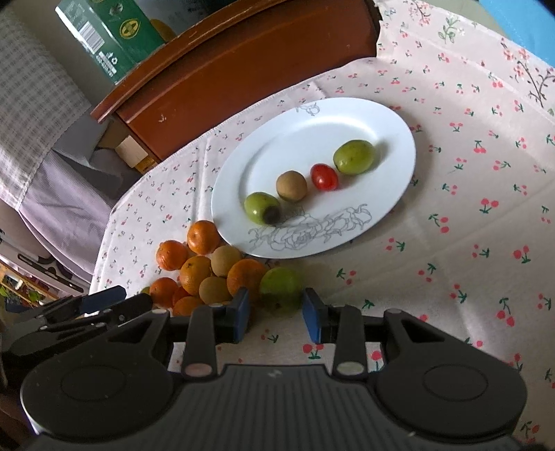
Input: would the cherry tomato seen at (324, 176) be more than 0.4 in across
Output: Yes
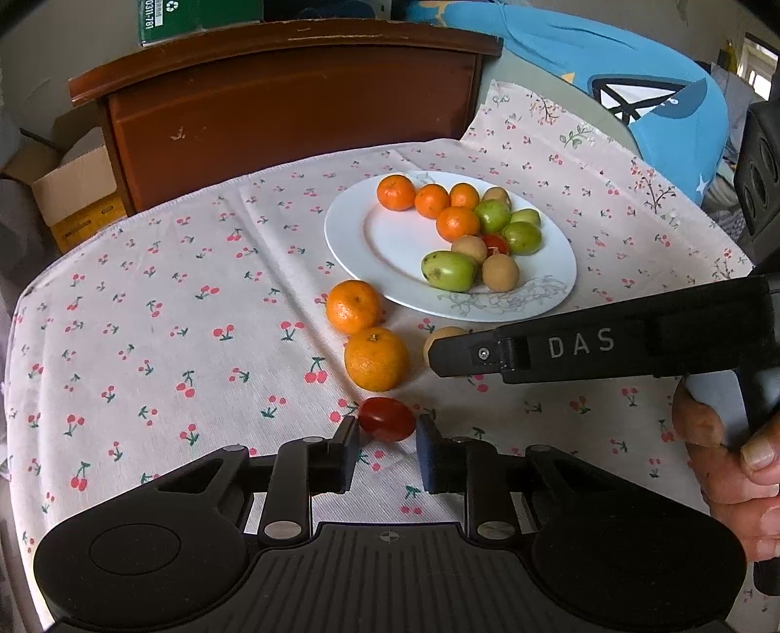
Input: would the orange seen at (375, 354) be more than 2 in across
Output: No
